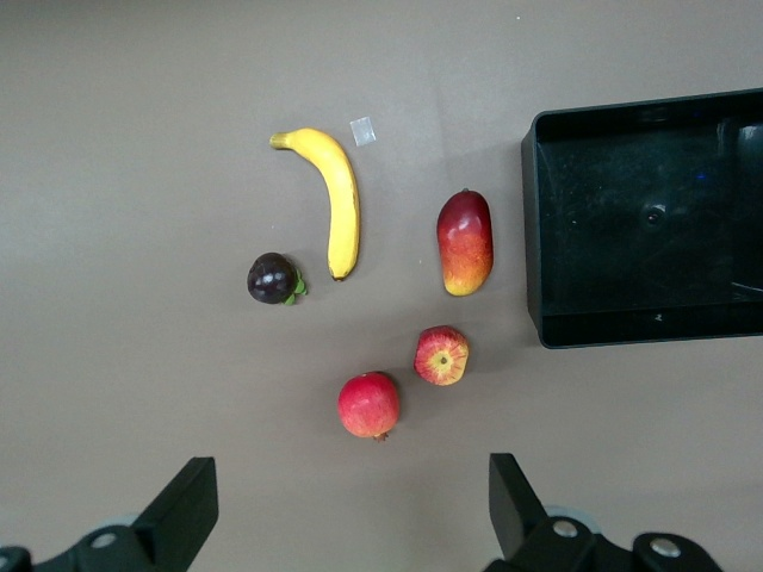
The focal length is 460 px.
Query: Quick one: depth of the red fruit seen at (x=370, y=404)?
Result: 0.554 meters.
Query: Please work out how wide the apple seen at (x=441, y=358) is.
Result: 0.059 meters.
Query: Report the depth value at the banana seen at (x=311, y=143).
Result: 0.534 meters.
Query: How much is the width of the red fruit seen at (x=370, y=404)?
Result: 0.074 meters.
